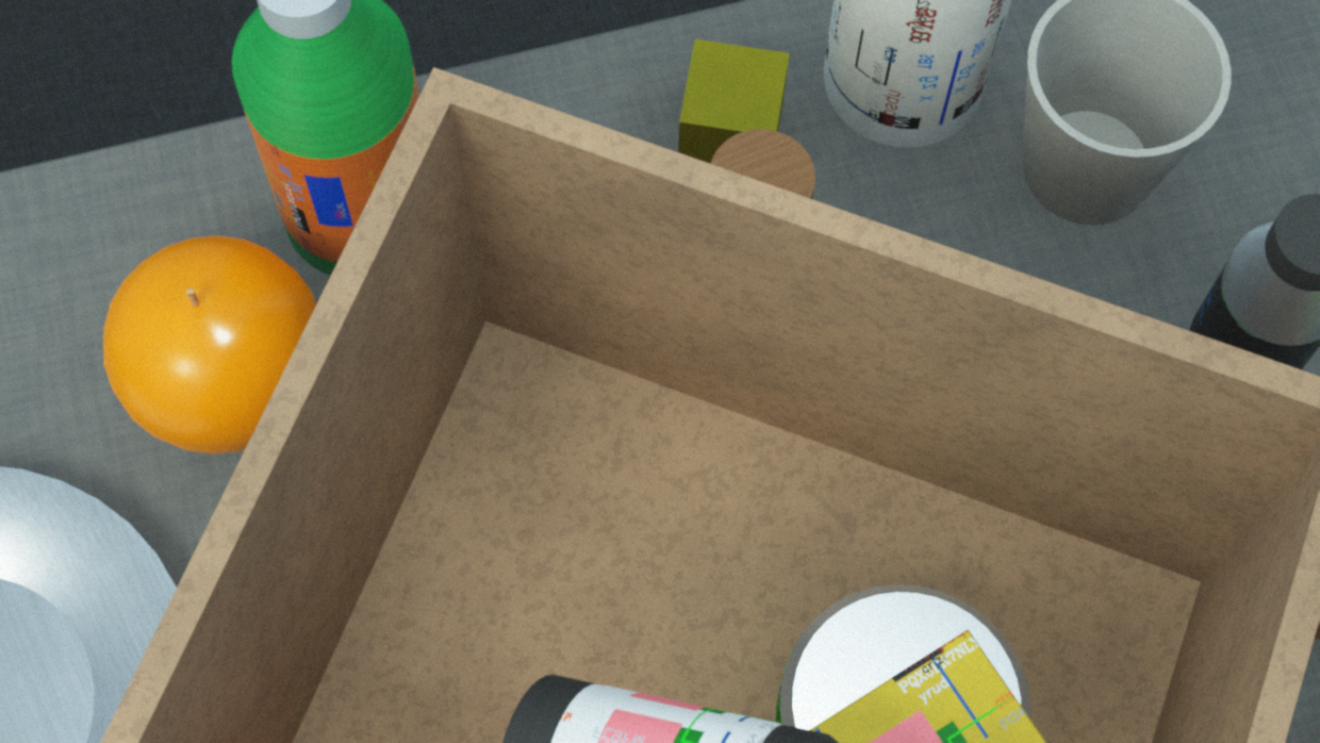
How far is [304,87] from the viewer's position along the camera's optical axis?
0.702 m

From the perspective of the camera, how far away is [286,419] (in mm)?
616

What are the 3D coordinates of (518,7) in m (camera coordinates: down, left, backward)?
(-0.317, 0.123, -1.861)

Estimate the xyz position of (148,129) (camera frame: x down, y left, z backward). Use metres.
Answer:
(-0.205, 0.433, -1.812)

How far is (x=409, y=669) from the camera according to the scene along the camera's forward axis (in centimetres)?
75.9

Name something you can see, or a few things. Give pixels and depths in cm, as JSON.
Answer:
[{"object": "cup", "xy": [1117, 101], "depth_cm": 83.7}]

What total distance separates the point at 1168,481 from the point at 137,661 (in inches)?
14.19

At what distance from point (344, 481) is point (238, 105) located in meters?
1.187

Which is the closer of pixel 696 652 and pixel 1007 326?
pixel 1007 326

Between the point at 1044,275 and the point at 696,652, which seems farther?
the point at 1044,275

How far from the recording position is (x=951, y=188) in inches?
32.97

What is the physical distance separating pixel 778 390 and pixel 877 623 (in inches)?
3.60

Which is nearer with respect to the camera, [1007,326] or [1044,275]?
[1007,326]

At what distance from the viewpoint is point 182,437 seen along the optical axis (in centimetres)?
75.0

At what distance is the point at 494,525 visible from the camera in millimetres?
780

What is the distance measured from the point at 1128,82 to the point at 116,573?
1.384ft

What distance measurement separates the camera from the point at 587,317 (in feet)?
2.522

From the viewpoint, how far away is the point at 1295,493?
0.648m
